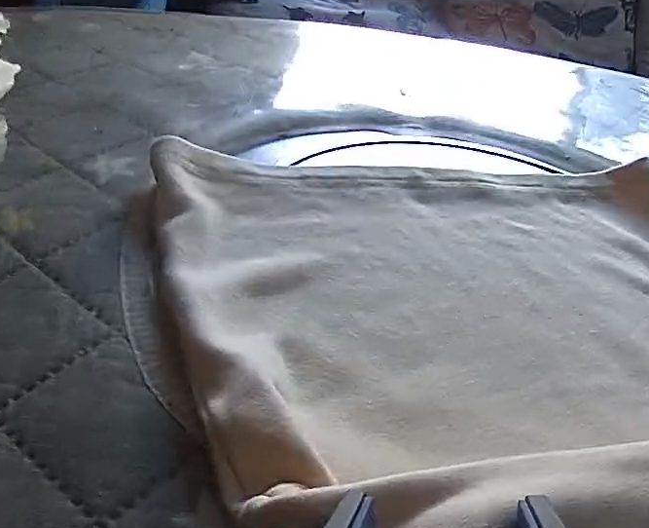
<question>what is distance between pixel (46, 48) and pixel (261, 495)
Give it in cm. Return JSON.</question>
<answer>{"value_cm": 40.1}</answer>
<question>How far away from the viewer does pixel (261, 495) sit in cm? Return JSON.</question>
<answer>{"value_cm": 16.7}</answer>
<question>pixel (316, 164) vs pixel (455, 409), which is further away
Return JSON.</question>
<answer>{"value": "pixel (316, 164)"}</answer>
<question>Give me the depth of pixel (2, 73). Give it in cm. Return JSON.</question>
<answer>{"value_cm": 41.5}</answer>
<question>What is the depth value of pixel (620, 483) in cm? Return JSON.</question>
<answer>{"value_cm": 17.1}</answer>
<question>Depth reading at pixel (46, 48) in cm? Return JSON.</question>
<answer>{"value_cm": 46.1}</answer>
<question>What is the true 3D distance from pixel (316, 164) to pixel (455, 409) in cm? Return JSON.</question>
<answer>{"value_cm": 17.3}</answer>
<question>Tell me the distance between the camera and pixel (128, 320). Give it in cm. Return JSON.</question>
<answer>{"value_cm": 23.8}</answer>
